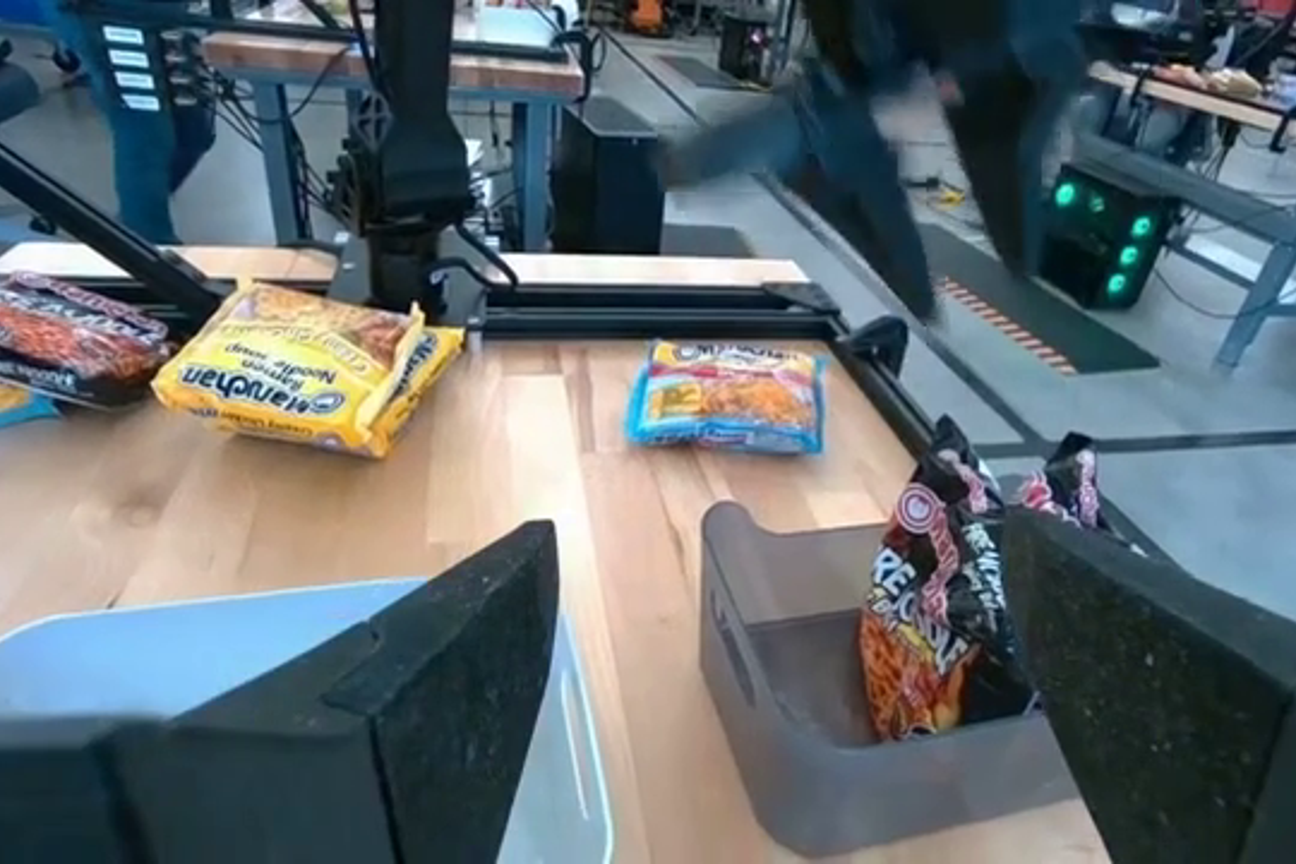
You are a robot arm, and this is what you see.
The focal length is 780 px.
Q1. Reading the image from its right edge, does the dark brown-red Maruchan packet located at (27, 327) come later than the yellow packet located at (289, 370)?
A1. yes

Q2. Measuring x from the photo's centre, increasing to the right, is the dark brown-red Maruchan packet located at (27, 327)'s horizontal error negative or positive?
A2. negative

